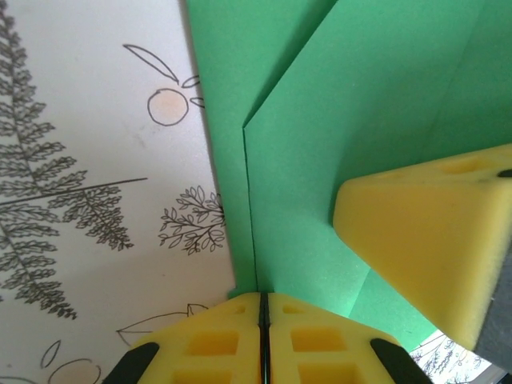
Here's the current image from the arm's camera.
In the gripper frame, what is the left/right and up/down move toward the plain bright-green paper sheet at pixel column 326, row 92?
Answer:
0.6 inches right; 2.4 inches up
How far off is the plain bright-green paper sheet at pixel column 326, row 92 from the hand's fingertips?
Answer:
2.5 inches
